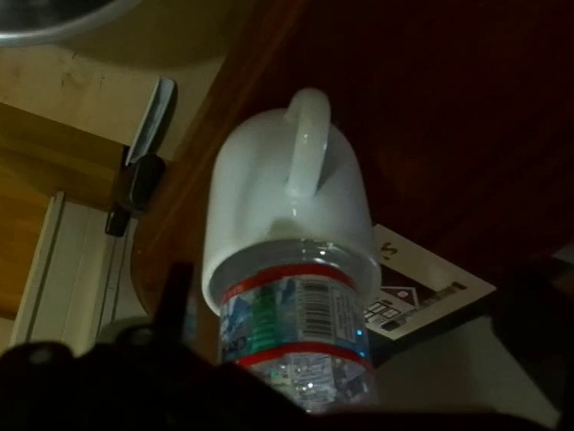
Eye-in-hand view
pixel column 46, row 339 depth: 158.7 centimeters
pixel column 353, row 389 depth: 20.7 centimeters
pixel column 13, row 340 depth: 154.5 centimeters
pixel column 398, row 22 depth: 27.0 centimeters
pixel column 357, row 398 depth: 20.8 centimeters
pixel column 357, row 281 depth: 24.3 centimeters
